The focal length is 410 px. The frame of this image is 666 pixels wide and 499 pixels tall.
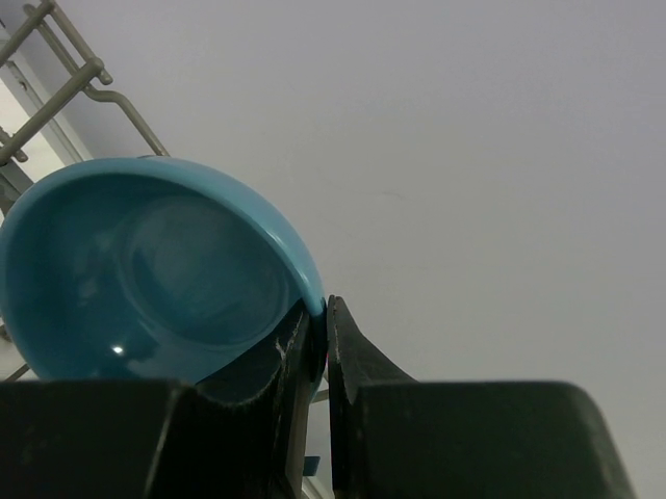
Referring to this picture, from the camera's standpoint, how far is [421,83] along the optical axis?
0.27 meters

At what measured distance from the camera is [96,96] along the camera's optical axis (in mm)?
164

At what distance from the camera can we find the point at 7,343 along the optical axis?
23.7 cm

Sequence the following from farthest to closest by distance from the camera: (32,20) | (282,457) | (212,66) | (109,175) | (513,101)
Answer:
(212,66) > (513,101) > (32,20) > (109,175) > (282,457)

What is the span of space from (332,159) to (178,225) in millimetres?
168

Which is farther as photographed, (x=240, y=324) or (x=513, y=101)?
(x=513, y=101)

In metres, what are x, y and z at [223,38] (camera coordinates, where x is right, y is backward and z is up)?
(-0.081, -0.297, 0.156)

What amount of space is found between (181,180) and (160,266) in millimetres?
66

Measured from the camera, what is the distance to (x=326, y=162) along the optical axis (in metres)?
0.31

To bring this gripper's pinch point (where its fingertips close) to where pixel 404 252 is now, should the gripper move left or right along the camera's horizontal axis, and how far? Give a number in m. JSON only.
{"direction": "right", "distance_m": 0.059}

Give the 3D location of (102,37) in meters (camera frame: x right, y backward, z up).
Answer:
(-0.184, -0.323, 0.170)

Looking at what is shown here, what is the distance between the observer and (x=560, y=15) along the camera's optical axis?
0.24 m

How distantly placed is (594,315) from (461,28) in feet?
0.73

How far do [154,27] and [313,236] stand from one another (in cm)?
19.9

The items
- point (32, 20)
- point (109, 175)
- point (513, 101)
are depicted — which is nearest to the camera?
point (109, 175)

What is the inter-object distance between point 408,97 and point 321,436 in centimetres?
31.8

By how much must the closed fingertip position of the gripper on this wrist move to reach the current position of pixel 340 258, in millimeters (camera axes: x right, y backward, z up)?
(10, -190, 14)

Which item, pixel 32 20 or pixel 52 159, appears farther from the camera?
pixel 52 159

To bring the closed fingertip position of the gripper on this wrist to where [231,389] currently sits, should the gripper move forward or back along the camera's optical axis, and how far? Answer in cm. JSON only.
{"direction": "back", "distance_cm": 7.8}

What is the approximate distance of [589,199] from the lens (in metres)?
0.27

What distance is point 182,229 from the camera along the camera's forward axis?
0.17m

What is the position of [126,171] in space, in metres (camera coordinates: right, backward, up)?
(-0.062, -0.121, 0.024)

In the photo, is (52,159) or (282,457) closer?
(282,457)

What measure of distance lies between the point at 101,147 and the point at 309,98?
197 millimetres

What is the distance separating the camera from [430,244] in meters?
0.31

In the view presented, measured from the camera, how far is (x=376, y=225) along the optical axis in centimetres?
32.0

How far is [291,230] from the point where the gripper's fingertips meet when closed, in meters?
0.03
